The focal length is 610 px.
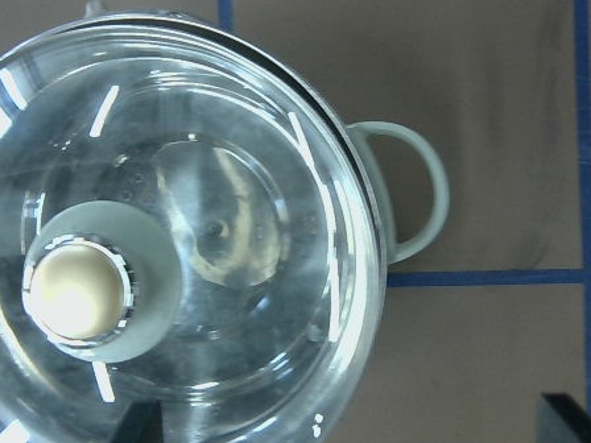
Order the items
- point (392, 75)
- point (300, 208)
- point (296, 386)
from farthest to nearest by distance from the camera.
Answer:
point (392, 75) > point (300, 208) > point (296, 386)

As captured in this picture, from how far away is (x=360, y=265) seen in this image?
296 millimetres

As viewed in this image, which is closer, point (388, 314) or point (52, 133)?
point (52, 133)

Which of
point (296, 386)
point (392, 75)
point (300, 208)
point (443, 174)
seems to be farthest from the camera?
point (392, 75)

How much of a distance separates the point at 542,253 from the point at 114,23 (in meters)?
0.306

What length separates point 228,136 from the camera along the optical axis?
356 mm

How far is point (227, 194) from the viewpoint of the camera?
0.370 meters

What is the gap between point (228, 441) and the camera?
328 millimetres

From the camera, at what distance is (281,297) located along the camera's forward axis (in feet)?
1.210

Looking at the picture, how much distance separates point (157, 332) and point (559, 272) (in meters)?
0.281

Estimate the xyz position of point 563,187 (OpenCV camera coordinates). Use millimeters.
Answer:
(181, -23, 407)

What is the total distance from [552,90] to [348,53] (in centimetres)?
13.9

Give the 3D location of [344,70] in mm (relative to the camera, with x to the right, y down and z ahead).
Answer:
(34, -104, 412)

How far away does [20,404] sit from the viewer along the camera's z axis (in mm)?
325

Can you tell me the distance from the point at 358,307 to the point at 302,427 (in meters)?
0.065

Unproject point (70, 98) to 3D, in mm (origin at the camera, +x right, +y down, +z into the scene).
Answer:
(-123, -67, 330)

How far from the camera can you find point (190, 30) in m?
0.292

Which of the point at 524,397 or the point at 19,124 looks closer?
the point at 19,124

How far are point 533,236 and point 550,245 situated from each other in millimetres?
13

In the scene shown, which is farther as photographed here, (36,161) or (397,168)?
(397,168)

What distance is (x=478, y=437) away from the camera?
1.402 ft

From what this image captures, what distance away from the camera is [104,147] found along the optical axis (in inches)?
14.10

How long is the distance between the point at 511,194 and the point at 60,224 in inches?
11.39
